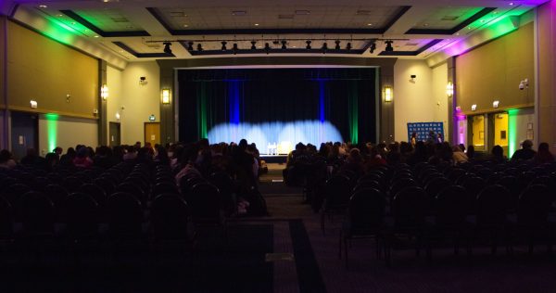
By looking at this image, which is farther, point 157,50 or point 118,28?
point 157,50

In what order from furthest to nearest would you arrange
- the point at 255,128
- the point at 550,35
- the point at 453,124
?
the point at 255,128
the point at 453,124
the point at 550,35

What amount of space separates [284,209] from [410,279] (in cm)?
576

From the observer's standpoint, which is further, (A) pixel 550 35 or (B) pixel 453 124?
(B) pixel 453 124

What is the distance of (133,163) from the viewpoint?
1173 centimetres

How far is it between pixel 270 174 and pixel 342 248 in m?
14.0

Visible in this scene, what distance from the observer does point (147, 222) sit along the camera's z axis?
6281 millimetres

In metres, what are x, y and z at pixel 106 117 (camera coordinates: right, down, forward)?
(-7.77, -1.32, 22.64)

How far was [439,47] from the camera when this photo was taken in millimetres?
22422

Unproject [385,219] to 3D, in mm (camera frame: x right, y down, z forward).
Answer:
(1404, 954, 6570)

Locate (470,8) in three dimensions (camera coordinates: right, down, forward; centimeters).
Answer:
(639, -457, 1664)

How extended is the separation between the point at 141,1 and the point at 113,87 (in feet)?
33.8

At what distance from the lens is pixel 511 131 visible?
17.6 m

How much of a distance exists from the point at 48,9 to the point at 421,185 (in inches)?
509

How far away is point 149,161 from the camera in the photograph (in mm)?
12375

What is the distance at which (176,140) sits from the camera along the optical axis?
2569 cm

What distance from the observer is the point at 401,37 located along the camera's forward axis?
20.2m

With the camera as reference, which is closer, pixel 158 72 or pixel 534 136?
pixel 534 136

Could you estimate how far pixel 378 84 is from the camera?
84.8ft

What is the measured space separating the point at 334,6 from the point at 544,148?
7.93 meters

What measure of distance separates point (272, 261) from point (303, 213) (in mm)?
4080

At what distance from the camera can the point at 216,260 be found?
6113 millimetres

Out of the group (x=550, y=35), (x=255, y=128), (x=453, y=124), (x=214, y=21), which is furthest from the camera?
(x=255, y=128)
